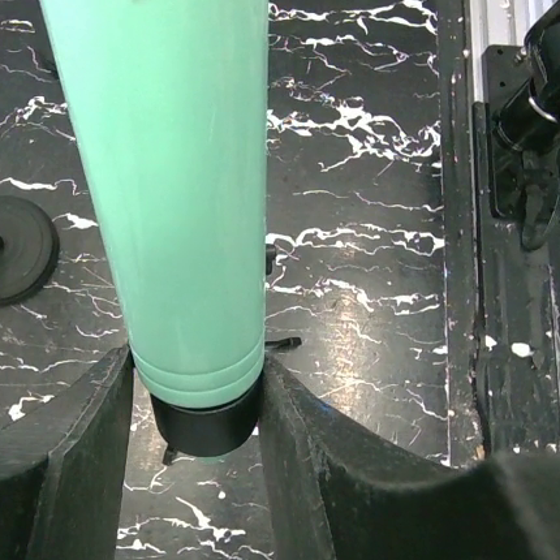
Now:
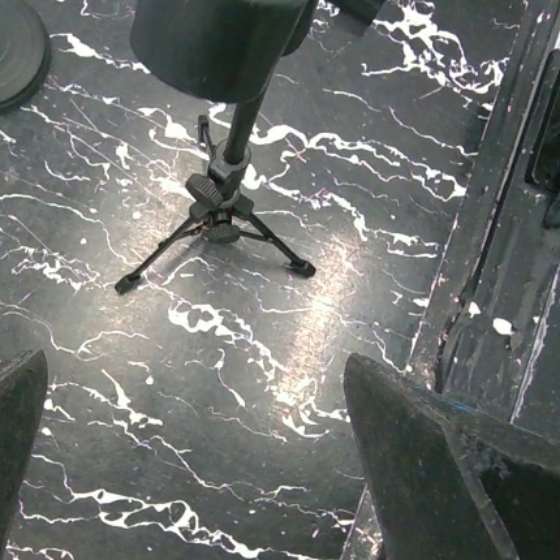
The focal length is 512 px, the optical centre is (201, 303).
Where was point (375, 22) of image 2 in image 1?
[318, 126]
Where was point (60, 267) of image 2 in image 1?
hidden
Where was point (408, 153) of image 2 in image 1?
[383, 224]
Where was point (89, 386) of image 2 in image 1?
[169, 516]
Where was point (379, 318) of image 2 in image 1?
[408, 376]
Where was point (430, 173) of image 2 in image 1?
[408, 236]
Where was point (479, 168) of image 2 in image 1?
[449, 217]
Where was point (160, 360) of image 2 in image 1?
[226, 473]
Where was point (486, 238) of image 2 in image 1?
[477, 275]
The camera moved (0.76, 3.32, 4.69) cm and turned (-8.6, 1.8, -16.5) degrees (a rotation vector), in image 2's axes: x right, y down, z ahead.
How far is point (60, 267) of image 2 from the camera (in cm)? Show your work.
In image 1: hidden, so can't triangulate
Depth ≈ 41.8 cm
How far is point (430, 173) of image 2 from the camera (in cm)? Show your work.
In image 1: (408, 236)
Lens distortion: small
With the camera's turn undone = (408, 236) rotated by (8.6, -1.8, 16.5) degrees = (416, 219)
Disparity in y = 219 - 173 = 46 px
Pixels from centre = 219 - 303 = -84 px
Depth = (focal length · move down - pixels from centre · move ahead) / disparity = (512 · 3.32 - (-84) · 4.69) / 46 = (1699.84 - (-393.96)) / 46 = 2093.8 / 46 = 45.5 cm
